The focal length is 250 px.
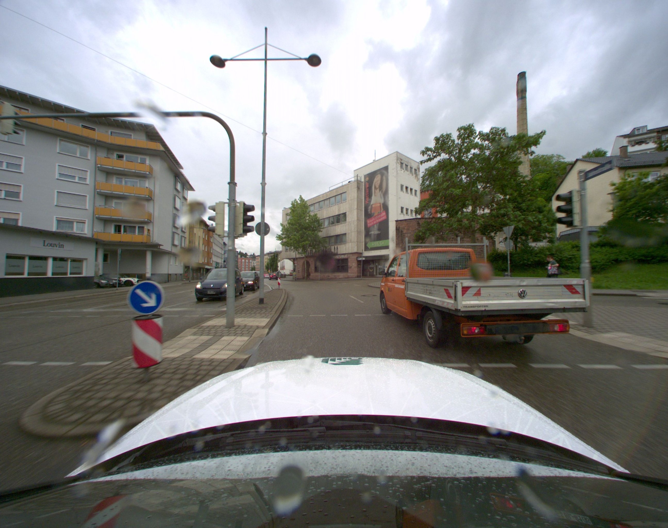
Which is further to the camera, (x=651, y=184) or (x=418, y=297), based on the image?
(x=651, y=184)

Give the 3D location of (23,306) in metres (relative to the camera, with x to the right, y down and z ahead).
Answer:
(-16.99, 2.35, 13.46)

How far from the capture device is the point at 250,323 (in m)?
6.88

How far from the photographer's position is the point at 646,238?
57.3ft

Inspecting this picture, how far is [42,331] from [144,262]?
104 feet

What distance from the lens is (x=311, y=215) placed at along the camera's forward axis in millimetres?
47408

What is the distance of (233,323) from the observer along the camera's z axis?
620cm

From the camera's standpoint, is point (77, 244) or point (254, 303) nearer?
point (254, 303)

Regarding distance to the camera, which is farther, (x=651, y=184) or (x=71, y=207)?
(x=71, y=207)

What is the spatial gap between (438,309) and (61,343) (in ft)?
26.3

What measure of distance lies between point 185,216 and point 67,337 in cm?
4185

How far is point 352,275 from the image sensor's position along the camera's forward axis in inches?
1523

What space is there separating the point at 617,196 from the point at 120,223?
48359mm

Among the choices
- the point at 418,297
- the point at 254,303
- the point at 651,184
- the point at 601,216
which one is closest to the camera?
the point at 418,297

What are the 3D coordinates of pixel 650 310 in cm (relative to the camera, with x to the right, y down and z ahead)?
(862, 130, 690)

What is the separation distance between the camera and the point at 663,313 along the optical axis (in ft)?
21.0

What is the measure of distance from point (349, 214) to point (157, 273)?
28222 mm

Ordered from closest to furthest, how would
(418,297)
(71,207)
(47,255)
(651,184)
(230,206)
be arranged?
(418,297) < (230,206) < (651,184) < (47,255) < (71,207)

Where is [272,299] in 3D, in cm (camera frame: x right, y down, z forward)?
(-316, 178, 1201)

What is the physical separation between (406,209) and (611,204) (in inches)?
779

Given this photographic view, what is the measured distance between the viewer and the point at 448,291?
379 cm

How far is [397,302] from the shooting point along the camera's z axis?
6.43 m

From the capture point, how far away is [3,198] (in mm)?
24035
